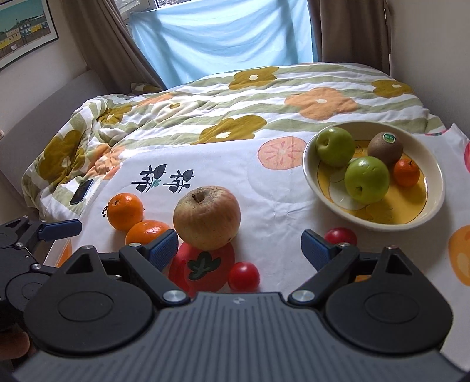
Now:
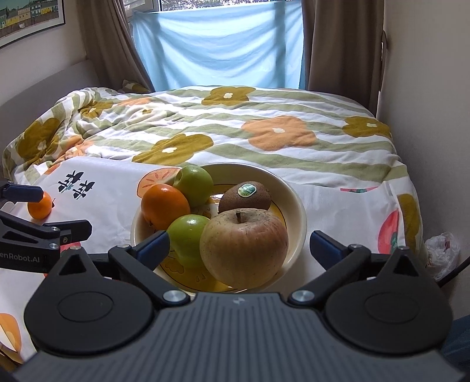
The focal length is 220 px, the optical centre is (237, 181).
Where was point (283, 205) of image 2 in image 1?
[406, 148]
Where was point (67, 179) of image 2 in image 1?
[144, 177]
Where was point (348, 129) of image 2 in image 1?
[378, 92]
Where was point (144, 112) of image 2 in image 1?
[171, 106]
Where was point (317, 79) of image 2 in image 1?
[331, 50]
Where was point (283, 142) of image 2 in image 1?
[331, 110]
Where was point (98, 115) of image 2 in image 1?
[120, 120]
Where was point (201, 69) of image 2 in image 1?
[213, 58]
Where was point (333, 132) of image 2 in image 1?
[368, 96]
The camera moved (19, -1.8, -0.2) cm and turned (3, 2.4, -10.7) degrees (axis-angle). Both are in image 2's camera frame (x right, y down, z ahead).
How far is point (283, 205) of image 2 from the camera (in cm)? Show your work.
Same point in image 1: (406, 148)
Lens distortion: too large to triangulate
Depth ≈ 26.8 cm
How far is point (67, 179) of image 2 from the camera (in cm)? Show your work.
Same point in image 1: (144, 177)
Lens distortion: too large to triangulate
Depth ≈ 37.6 cm
